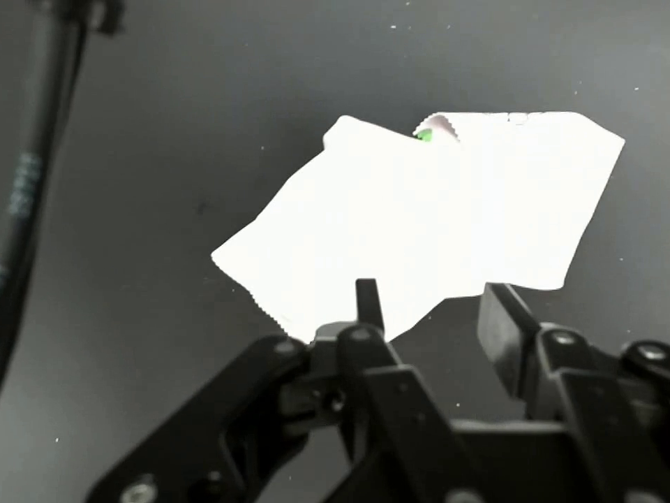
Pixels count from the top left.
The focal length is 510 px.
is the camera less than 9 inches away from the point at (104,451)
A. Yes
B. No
B.
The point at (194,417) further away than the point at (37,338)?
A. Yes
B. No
B.
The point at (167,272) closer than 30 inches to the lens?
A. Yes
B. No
A.
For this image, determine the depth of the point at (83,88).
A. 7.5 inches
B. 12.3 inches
B.
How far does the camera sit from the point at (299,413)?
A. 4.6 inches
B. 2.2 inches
A.
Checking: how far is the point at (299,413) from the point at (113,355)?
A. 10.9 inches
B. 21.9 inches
A.
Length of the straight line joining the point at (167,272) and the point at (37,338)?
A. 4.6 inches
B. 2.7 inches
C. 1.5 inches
A.
